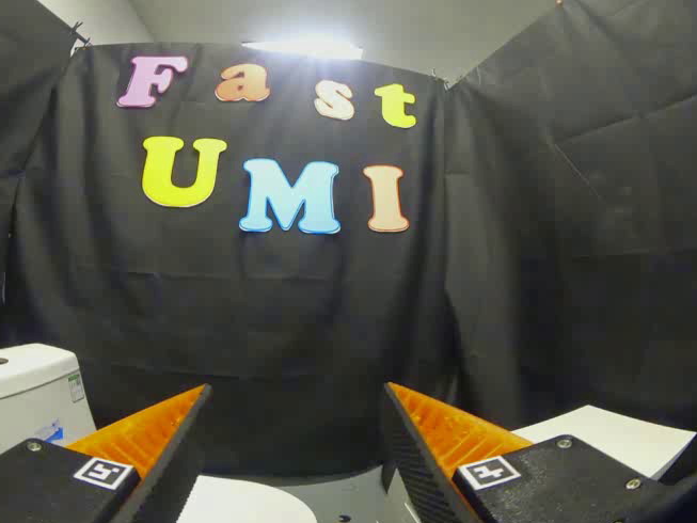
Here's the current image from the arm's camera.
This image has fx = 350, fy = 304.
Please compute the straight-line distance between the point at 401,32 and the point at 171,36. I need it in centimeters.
About 238 cm apart.

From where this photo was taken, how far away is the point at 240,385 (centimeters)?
About 105 cm from the camera.

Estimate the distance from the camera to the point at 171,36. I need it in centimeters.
258 cm.

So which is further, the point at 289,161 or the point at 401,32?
I'd go with the point at 401,32.

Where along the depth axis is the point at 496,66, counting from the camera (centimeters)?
It's about 119 cm away.

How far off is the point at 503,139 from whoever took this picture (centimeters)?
114 cm or so.

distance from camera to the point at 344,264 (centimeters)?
The camera is 124 cm from the point at 344,264.

